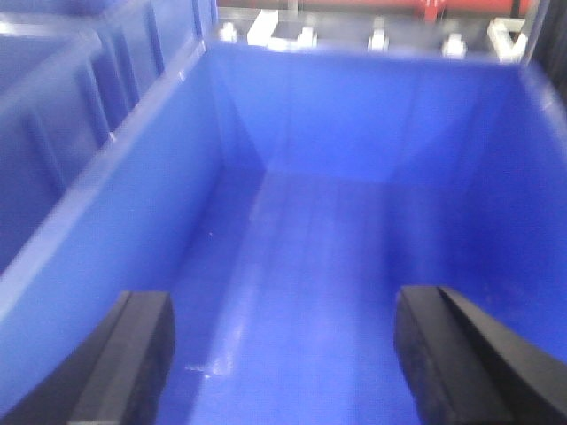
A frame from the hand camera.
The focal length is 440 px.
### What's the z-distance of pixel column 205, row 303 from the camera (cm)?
40.9

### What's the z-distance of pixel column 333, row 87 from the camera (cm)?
47.9

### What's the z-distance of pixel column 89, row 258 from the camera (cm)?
28.5

